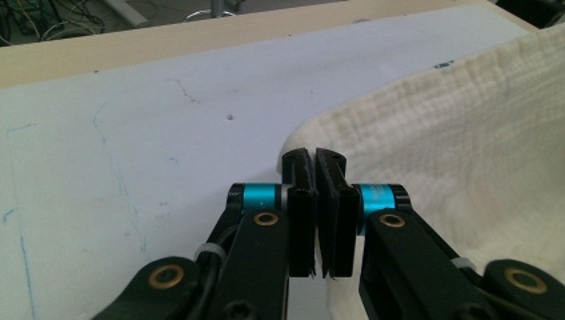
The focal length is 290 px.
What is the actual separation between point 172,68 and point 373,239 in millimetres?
250

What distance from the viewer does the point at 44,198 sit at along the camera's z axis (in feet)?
0.56

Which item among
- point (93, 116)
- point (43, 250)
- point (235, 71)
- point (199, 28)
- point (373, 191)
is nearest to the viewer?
point (373, 191)

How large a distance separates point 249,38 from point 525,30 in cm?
45.9

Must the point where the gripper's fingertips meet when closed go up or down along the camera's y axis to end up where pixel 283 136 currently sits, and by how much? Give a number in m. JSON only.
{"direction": "up", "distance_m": 0.026}

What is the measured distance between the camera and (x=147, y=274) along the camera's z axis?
55 mm

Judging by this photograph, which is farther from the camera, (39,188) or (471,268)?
(39,188)

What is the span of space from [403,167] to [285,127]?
10.3cm

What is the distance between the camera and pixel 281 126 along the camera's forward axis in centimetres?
24.1

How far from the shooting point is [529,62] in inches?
7.22

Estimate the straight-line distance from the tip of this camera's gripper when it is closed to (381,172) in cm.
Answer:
7.0

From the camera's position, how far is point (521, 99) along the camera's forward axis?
0.19 meters

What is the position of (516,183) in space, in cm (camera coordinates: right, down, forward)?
(17.3, 1.7, 21.2)

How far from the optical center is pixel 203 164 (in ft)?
0.67

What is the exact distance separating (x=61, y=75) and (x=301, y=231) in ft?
0.85

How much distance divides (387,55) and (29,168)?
0.35 metres

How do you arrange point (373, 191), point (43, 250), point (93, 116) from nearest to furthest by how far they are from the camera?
point (373, 191)
point (43, 250)
point (93, 116)

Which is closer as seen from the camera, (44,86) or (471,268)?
(471,268)

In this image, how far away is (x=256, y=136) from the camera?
0.751ft

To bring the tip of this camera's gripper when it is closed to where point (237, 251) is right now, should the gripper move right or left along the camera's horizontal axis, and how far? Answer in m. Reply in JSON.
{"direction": "left", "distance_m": 0.019}

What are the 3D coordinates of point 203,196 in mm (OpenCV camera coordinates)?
(-52, 24, 190)

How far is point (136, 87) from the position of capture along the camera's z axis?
24.1cm

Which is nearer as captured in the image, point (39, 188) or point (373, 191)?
point (373, 191)

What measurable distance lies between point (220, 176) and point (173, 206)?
36mm

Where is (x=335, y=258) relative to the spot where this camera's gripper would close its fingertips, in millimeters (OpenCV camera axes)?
(5, 20, -34)

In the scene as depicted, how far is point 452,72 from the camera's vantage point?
0.537ft

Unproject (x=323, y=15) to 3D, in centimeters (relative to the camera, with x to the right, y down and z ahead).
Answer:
(5.3, -19.0, 37.8)
